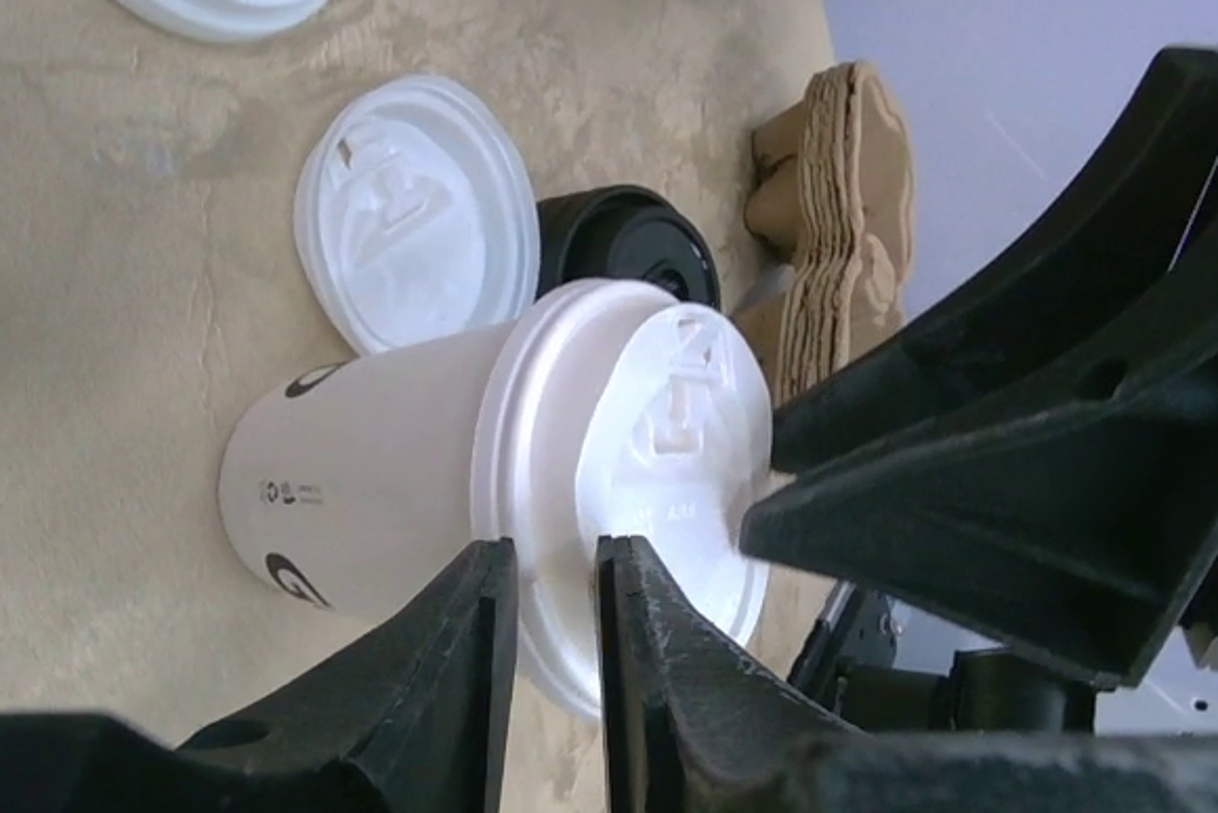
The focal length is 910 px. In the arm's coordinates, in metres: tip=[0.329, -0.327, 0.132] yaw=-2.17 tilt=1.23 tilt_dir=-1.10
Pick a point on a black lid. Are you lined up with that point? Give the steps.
Black lid: at (616, 236)
Where the gripper would land if it went straight down: (173, 546)
Gap right in the image ≈ 0.124 m
Gap up in the image ≈ 0.103 m
Image right, in the arm's axes = (cos(yaw), sin(yaw)) = (cos(-2.17), sin(-2.17)) = (-0.564, -0.826)
Image up, in the arm's axes = (-sin(yaw), cos(yaw)) = (0.826, -0.564)
Move = gap right · image right + gap up · image up = 0.124 · (-0.564, -0.826) + 0.103 · (0.826, -0.564) = (0.015, -0.161) m
Goal = tip + move = (0.329, -0.327) + (0.015, -0.161) = (0.344, -0.488) m
Distance to move = √(0.015² + (-0.161)²) = 0.162 m
Lined up (within 0.02 m)? 0.162 ≥ 0.02, so no
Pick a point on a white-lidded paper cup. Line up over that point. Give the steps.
White-lidded paper cup: at (547, 431)
Where the gripper would land if it went straight down: (173, 546)
Gap right in the image ≈ 0.005 m
Gap up in the image ≈ 0.021 m
Image right, in the arm's axes = (cos(yaw), sin(yaw)) = (cos(-2.17), sin(-2.17)) = (-0.564, -0.826)
Image up, in the arm's axes = (-sin(yaw), cos(yaw)) = (0.826, -0.564)
Move = gap right · image right + gap up · image up = 0.005 · (-0.564, -0.826) + 0.021 · (0.826, -0.564) = (0.015, -0.016) m
Goal = tip + move = (0.329, -0.327) + (0.015, -0.016) = (0.344, -0.343) m
Distance to move = √(0.015² + (-0.016)²) = 0.022 m
Lined up before the move (within 0.02 m)? 0.022 ≥ 0.02, so no
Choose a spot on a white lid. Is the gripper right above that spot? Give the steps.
White lid: at (412, 217)
Where the gripper would land if it went straight down: (173, 546)
Gap right in the image ≈ 0.062 m
Gap up in the image ≈ 0.098 m
Image right, in the arm's axes = (cos(yaw), sin(yaw)) = (cos(-2.17), sin(-2.17)) = (-0.564, -0.826)
Image up, in the arm's axes = (-sin(yaw), cos(yaw)) = (0.826, -0.564)
Move = gap right · image right + gap up · image up = 0.062 · (-0.564, -0.826) + 0.098 · (0.826, -0.564) = (0.046, -0.106) m
Goal = tip + move = (0.329, -0.327) + (0.046, -0.106) = (0.375, -0.433) m
Distance to move = √(0.046² + (-0.106)²) = 0.116 m
Lined up (within 0.02 m)? 0.116 ≥ 0.02, so no
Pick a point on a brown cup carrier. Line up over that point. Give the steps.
Brown cup carrier: at (832, 204)
Where the gripper would land if it went straight down: (173, 546)
Gap right in the image ≈ 0.279 m
Gap up in the image ≈ 0.158 m
Image right, in the arm's axes = (cos(yaw), sin(yaw)) = (cos(-2.17), sin(-2.17)) = (-0.564, -0.826)
Image up, in the arm's axes = (-sin(yaw), cos(yaw)) = (0.826, -0.564)
Move = gap right · image right + gap up · image up = 0.279 · (-0.564, -0.826) + 0.158 · (0.826, -0.564) = (-0.027, -0.320) m
Goal = tip + move = (0.329, -0.327) + (-0.027, -0.320) = (0.302, -0.647) m
Distance to move = √((-0.027)² + (-0.320)²) = 0.321 m
Lined up before the move (within 0.02 m)? 0.321 ≥ 0.02, so no
